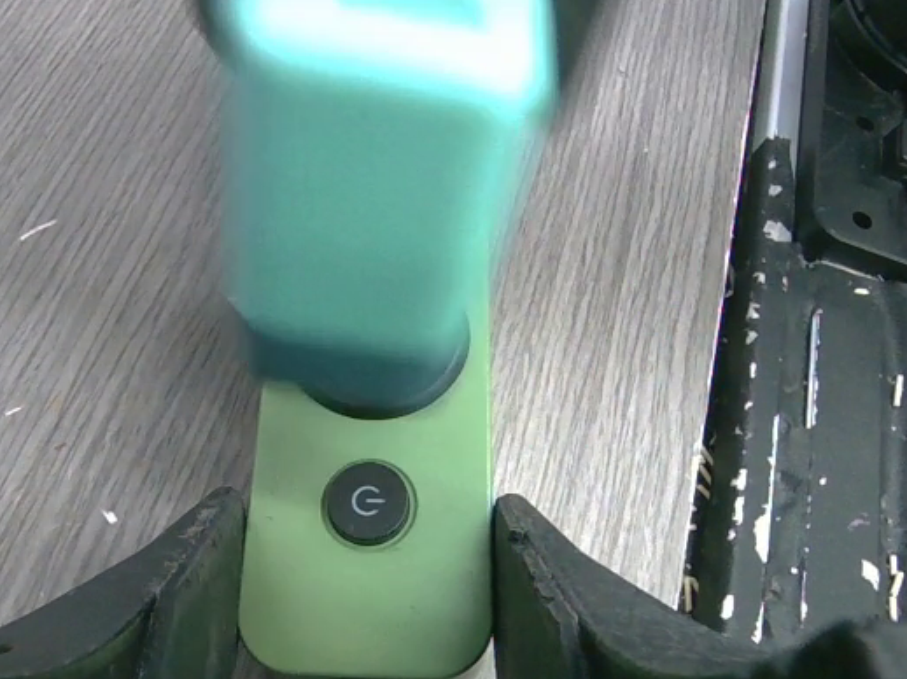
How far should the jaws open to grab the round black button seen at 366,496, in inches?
0.6 in

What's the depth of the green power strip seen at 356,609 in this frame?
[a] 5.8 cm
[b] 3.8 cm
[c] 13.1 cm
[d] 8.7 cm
c

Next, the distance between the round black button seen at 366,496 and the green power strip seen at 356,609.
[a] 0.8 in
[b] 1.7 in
a

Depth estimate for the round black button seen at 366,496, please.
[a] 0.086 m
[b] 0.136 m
b

